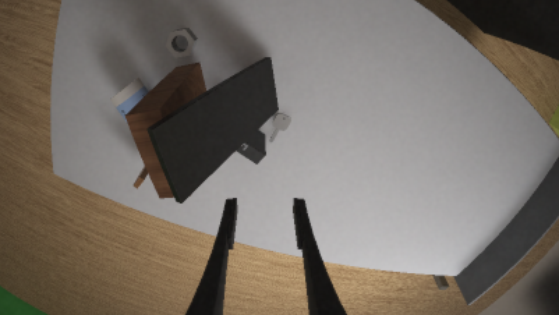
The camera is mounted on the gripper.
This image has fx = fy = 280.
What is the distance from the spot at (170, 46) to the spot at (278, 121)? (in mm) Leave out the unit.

202

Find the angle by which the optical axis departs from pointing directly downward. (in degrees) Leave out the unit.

33

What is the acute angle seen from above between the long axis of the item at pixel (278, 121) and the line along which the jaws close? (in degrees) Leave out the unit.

64

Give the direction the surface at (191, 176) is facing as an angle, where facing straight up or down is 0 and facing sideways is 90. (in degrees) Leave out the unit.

61

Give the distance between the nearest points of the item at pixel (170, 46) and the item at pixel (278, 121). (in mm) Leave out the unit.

162

